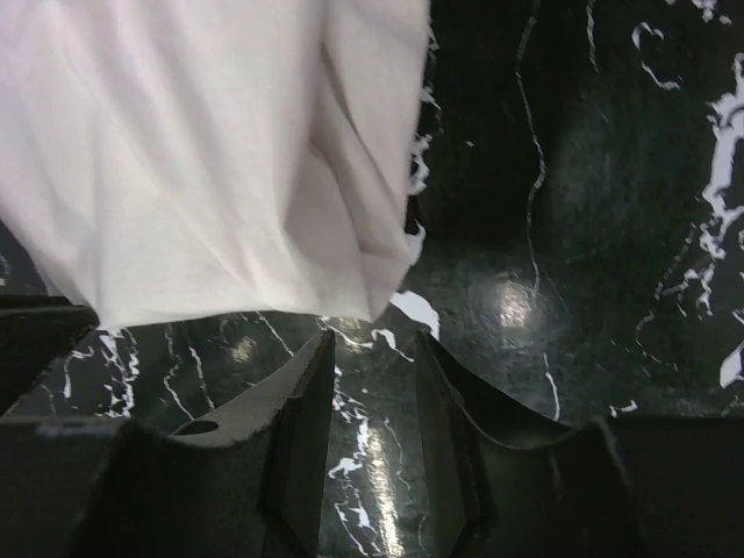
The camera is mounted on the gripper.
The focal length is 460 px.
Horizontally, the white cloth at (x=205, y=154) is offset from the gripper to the left.
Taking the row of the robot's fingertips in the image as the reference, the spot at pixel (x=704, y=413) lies below it.
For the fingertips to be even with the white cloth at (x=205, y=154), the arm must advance 52 millimeters.
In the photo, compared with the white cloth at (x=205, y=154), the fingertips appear lower.
